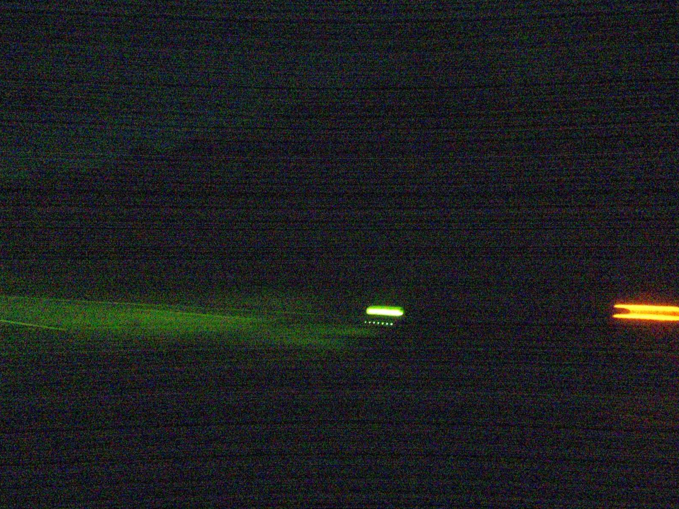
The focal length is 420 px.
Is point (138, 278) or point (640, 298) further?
point (138, 278)

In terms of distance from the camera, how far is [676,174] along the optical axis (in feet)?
57.7

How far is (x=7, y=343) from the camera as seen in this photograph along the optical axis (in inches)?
331

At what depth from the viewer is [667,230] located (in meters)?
15.2

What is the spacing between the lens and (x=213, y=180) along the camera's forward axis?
3046 cm

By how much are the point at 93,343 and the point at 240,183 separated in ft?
93.9

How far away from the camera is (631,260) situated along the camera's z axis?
14.3 metres

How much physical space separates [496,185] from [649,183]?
19.4 ft

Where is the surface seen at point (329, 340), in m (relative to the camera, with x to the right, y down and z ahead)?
(-0.20, 1.75, 8.72)

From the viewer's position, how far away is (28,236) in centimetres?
4352

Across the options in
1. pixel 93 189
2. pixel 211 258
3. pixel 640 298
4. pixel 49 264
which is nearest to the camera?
pixel 640 298

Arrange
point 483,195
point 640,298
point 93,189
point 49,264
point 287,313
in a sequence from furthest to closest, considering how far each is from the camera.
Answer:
1. point 93,189
2. point 49,264
3. point 483,195
4. point 287,313
5. point 640,298

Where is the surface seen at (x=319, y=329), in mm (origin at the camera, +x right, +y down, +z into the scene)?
(-504, 1789, 10342)

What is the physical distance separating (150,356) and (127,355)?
380mm

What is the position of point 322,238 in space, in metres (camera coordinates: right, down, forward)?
(-0.91, -0.80, 22.12)

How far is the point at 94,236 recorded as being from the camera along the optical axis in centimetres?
3787

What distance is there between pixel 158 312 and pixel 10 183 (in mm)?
56989

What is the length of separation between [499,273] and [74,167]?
55216 mm

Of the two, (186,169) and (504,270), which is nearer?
(504,270)

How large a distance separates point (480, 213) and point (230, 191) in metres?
17.6

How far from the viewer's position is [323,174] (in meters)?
25.8

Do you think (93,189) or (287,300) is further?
(93,189)

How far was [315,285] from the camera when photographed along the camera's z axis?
1716cm
